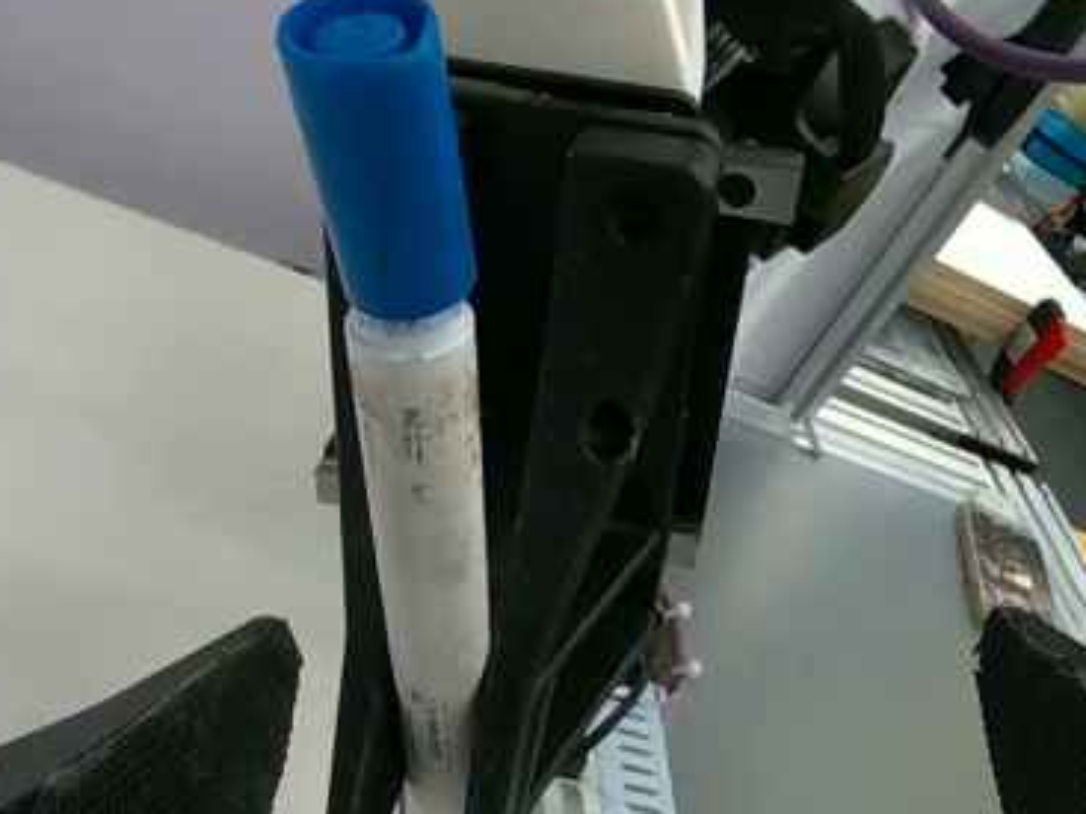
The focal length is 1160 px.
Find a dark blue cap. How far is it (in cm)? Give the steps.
Pixel: (377, 149)
Endpoints: (311, 171), (457, 131)
Apparent span = √((457 - 311)² + (171 - 131)²) = 151 px
Actual span ≈ 1.5 cm
Distance = focal length · actual span / apparent span = 1160 · 1.5 / 151 = 11.5 cm
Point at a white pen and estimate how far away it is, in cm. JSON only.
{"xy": [418, 519], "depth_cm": 14.5}
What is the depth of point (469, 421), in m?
0.139
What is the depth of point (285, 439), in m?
0.588
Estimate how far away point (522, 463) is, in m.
0.210
